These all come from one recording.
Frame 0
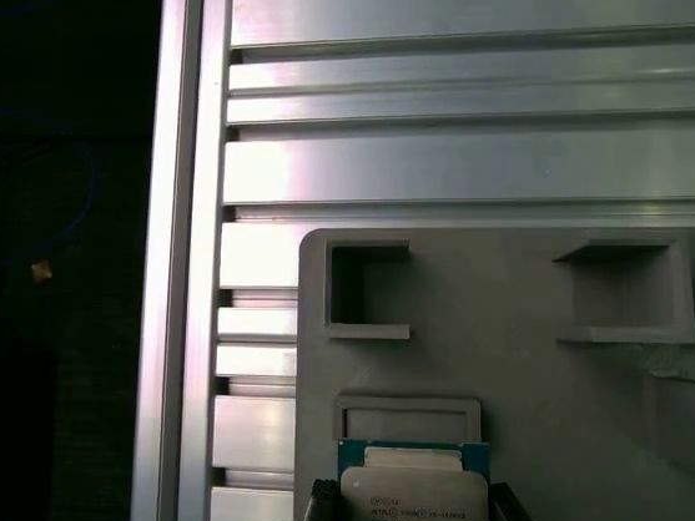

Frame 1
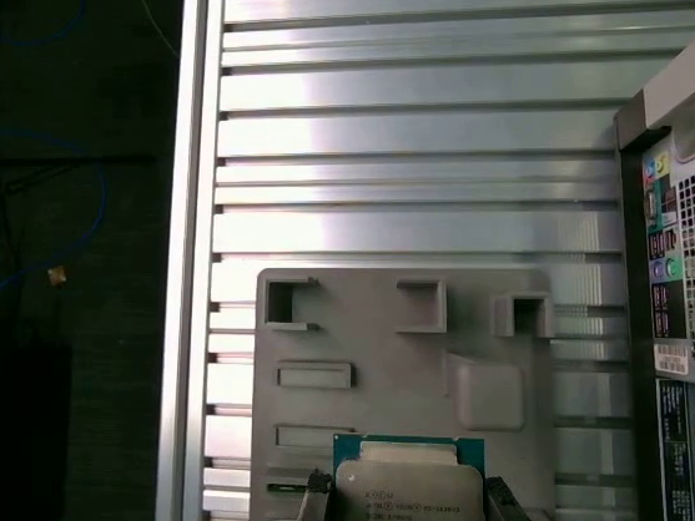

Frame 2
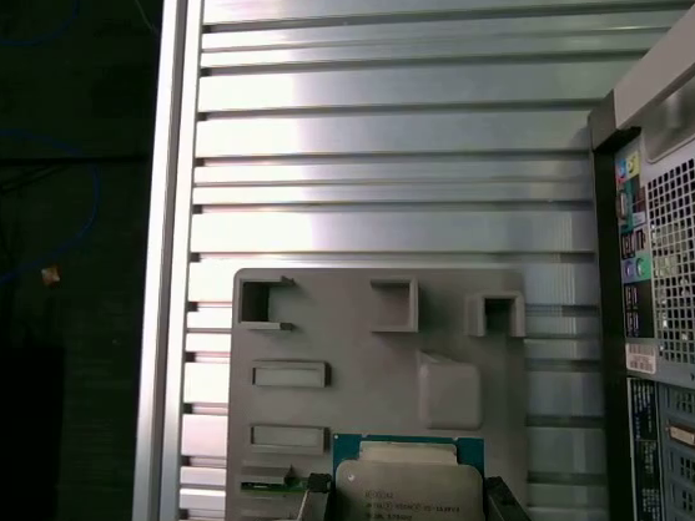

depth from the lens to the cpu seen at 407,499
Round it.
15 cm

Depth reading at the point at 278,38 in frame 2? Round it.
41 cm

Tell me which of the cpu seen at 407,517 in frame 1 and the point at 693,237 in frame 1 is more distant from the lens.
the point at 693,237 in frame 1

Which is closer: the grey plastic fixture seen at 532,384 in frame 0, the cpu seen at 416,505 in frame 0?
the cpu

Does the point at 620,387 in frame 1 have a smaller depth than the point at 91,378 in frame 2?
yep

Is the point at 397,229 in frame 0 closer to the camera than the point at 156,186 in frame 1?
yep

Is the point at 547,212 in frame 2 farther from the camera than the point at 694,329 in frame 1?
yep

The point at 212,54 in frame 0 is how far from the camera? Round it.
23 cm

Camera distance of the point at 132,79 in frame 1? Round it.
135 cm

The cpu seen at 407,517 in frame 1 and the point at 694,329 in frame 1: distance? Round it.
24 cm

